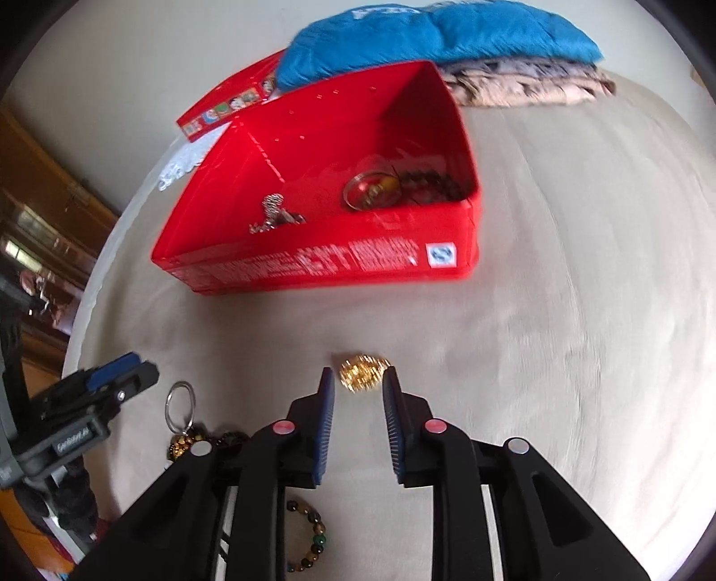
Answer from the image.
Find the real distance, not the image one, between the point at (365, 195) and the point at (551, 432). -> The distance is about 20.9 cm.
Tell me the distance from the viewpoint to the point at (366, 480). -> Approximately 13.4 cm.
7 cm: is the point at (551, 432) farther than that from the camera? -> Yep.
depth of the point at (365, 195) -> 20.5 cm or so.
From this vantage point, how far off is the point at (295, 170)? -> 27.5 cm, roughly.
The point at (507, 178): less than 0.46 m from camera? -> Yep.
